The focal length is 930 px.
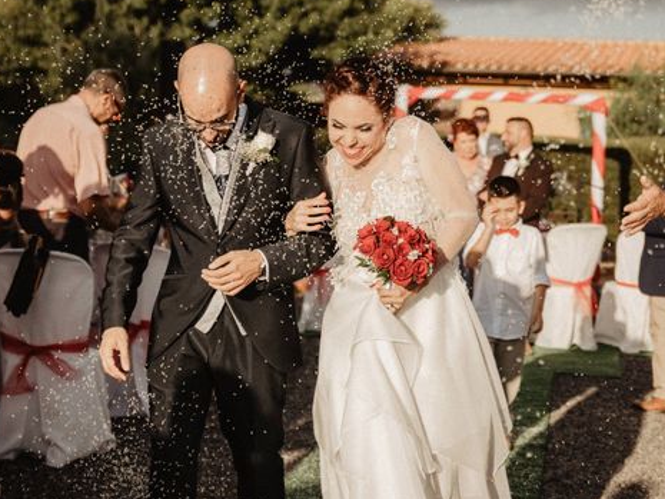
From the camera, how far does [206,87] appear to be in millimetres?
3508

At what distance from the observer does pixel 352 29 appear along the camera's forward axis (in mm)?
27481

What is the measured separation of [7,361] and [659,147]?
741 inches

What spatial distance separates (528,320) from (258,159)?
3516mm

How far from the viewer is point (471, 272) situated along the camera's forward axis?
27.8 ft

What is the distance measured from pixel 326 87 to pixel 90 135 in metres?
3.05

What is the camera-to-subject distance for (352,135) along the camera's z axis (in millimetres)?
3954

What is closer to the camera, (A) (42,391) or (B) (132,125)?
(A) (42,391)

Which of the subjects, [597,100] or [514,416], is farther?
[597,100]

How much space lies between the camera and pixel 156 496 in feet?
12.5

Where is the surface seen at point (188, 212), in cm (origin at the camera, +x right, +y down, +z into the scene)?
(-59, -15, 377)

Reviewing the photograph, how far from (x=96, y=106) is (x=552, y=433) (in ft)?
13.7

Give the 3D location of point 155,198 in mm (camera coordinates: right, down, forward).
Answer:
(-733, -213, 3821)

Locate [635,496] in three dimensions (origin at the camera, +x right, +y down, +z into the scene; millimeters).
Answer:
(1827, 1491, 5706)

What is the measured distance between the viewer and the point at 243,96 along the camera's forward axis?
3.90m

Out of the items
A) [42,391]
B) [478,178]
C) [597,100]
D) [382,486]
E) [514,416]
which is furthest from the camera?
[597,100]

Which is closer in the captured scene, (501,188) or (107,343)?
(107,343)

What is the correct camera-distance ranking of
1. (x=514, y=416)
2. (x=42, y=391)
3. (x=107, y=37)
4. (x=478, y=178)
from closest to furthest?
(x=42, y=391) < (x=514, y=416) < (x=478, y=178) < (x=107, y=37)

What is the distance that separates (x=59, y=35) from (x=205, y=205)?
1102 inches

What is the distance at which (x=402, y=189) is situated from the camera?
13.2ft

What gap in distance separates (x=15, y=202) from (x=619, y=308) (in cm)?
715

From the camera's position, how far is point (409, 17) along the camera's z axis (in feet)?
82.8

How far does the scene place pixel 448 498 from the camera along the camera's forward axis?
12.7ft
